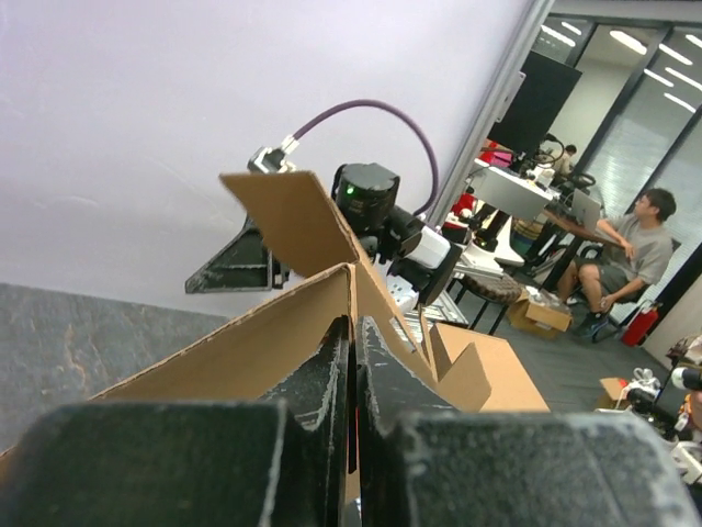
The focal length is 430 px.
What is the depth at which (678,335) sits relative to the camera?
11.005 ft

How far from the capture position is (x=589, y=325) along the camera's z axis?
138.62 inches

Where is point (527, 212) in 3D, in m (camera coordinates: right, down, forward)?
(0.470, -0.145, 1.186)

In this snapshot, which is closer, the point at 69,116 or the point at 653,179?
the point at 69,116

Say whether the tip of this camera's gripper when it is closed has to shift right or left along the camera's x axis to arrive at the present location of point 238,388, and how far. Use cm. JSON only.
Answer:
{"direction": "left", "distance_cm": 4.5}

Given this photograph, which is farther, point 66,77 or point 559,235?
point 559,235

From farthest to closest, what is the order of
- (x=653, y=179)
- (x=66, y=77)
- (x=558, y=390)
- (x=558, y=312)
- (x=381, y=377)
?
(x=653, y=179) > (x=558, y=312) > (x=558, y=390) > (x=66, y=77) > (x=381, y=377)

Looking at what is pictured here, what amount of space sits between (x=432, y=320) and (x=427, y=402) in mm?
1120

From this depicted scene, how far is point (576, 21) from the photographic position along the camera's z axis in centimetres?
464.8

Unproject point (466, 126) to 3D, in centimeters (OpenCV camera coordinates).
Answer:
(21.6, -27.3, 84.7)

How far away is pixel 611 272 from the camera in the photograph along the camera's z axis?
2.992 m

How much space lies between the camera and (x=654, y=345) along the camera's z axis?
138.54 inches

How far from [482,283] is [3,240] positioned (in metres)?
1.624

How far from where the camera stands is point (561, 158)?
4.115 meters

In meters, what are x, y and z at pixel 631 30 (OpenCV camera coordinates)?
(2.697, -2.311, 4.187)

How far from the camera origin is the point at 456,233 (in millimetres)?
1554

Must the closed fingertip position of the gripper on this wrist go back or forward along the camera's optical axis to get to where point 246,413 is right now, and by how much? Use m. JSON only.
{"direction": "back", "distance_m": 0.115}

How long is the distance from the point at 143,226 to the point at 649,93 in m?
4.757

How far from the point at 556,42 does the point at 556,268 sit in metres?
3.065

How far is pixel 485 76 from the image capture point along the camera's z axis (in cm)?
80.4

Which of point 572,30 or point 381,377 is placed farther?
point 572,30

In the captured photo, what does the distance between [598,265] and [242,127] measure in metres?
3.003

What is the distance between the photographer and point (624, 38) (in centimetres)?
423.6

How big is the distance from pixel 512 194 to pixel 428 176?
1.280 ft

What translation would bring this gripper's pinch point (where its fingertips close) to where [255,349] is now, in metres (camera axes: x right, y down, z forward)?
(-0.037, 0.014, 0.015)

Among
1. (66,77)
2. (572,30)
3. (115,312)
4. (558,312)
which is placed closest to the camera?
(66,77)

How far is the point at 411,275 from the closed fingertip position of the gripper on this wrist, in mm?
595
